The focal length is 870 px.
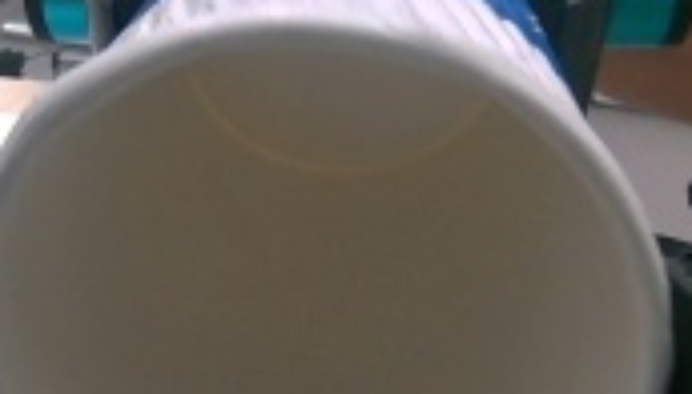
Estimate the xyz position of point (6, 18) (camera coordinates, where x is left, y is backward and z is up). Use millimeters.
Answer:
(1157, -2889, 615)

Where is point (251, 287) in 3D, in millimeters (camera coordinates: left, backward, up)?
(10, -87, -9)

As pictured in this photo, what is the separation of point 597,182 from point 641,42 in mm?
70

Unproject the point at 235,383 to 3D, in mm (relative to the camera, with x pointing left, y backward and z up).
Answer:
(12, -89, -20)

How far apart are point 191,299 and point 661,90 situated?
28.5 cm

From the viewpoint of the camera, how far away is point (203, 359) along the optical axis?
3.48 inches

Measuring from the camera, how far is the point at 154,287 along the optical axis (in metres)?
0.086

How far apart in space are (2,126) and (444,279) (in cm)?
43.9

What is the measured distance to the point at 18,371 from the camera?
8.6cm

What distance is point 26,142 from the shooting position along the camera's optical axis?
0.077 meters

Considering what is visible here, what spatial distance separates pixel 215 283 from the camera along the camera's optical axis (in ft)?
0.283

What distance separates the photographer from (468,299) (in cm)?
8.8

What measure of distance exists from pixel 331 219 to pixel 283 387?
0.019m

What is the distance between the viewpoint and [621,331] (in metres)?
0.084

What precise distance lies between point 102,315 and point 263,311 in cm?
1.7

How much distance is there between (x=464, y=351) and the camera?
0.089 metres

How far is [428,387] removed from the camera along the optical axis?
90 mm
